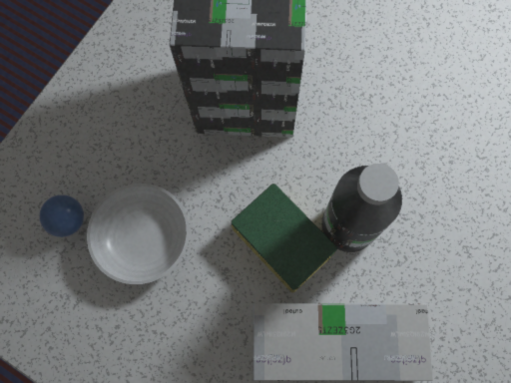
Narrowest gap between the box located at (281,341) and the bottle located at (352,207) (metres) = 0.056
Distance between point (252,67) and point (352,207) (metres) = 0.141
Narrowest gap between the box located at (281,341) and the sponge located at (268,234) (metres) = 0.015
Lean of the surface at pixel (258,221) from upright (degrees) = 90
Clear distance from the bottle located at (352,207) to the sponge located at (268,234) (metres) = 0.004
